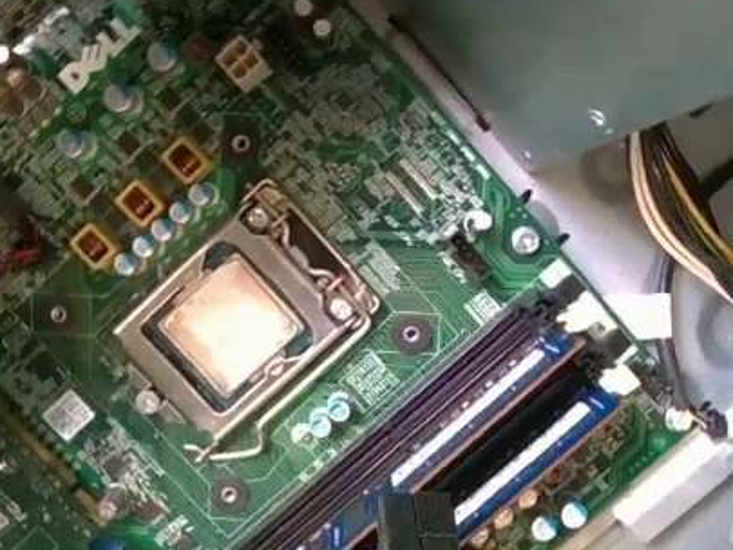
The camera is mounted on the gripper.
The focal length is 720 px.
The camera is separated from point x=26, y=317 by 21 centimeters.
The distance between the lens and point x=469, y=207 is 21 centimeters.
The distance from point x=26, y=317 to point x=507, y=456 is 15 centimeters.
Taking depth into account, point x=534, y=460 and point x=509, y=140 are 9 centimeters apart.
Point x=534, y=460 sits 19 centimeters from the camera.
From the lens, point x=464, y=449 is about 19 centimeters away.
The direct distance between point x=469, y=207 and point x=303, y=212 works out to 5 centimeters.
